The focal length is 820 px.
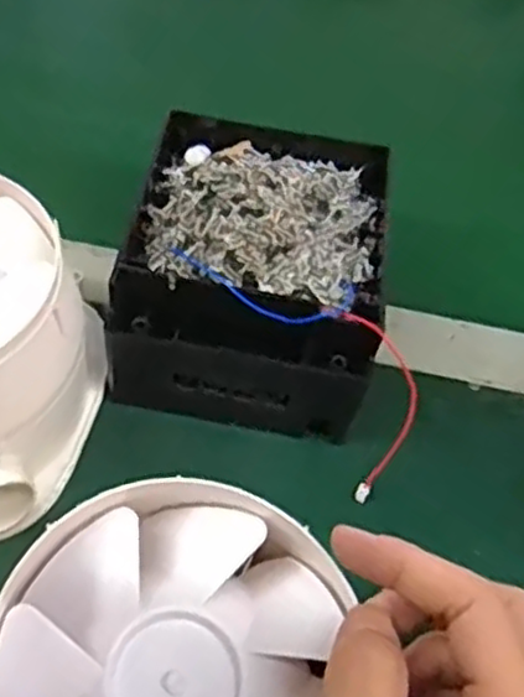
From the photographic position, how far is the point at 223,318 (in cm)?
35.6

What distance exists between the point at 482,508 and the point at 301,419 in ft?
0.29

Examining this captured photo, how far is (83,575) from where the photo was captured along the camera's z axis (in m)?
0.28

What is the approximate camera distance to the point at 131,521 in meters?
0.28

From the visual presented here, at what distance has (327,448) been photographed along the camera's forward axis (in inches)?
15.41

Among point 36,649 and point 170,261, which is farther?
point 170,261

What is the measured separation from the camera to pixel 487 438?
411 millimetres

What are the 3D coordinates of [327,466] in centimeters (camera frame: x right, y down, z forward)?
(3.0, 5.3, 38.8)

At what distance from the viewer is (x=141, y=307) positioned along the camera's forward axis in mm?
357

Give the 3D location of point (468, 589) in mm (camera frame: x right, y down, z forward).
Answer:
(56, 65, 239)

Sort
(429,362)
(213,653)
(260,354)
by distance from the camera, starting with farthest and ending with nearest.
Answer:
(429,362)
(260,354)
(213,653)

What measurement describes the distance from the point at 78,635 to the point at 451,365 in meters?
0.24

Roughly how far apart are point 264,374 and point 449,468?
0.10 meters

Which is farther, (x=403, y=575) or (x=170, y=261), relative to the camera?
(x=170, y=261)

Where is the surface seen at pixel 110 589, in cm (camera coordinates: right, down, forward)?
(-4.9, 7.8, 27.4)

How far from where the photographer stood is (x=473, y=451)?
15.90 inches

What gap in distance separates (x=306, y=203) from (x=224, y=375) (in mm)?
93

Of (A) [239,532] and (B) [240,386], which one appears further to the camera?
(B) [240,386]

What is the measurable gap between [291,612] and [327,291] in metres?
0.15

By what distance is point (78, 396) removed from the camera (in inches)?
15.07

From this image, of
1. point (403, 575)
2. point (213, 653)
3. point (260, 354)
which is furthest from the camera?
point (260, 354)

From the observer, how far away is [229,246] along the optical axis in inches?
14.71

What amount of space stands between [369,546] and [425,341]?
0.677 feet
